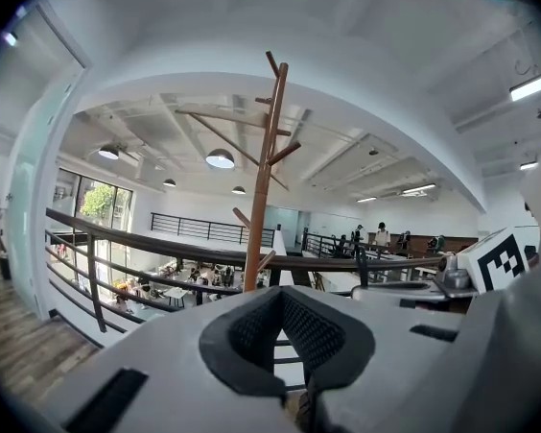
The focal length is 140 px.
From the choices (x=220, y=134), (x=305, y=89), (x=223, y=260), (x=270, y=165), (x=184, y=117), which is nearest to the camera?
(x=220, y=134)

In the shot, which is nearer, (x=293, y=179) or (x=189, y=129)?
(x=189, y=129)

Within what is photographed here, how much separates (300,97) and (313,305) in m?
1.332

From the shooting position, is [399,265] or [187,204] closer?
[399,265]

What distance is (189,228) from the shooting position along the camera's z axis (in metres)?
5.815

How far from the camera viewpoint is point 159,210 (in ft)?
18.429

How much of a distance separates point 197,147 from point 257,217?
4922 mm

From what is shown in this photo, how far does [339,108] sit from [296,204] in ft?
16.729

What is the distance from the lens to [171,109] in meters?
2.413

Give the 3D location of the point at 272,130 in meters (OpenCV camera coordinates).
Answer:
(0.005, -0.235, 0.359)

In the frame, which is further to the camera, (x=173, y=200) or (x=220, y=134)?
(x=173, y=200)

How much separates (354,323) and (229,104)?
10.828 feet

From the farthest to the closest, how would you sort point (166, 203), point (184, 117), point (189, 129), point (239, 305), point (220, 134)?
point (166, 203), point (189, 129), point (184, 117), point (220, 134), point (239, 305)

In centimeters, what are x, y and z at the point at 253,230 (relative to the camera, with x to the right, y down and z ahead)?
(-4.1, 3.5, 34.8)

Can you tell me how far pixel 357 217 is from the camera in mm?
6280

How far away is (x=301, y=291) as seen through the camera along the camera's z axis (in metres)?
0.095

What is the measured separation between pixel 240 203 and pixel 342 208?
180.94 inches

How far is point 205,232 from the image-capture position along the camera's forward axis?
19.268ft

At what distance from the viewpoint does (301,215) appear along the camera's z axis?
6243 millimetres

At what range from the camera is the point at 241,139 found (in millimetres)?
4000

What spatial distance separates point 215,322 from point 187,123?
4544 mm

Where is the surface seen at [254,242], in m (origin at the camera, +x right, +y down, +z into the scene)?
(-0.038, 0.062, 0.346)

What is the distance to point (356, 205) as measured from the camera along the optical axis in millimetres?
6296
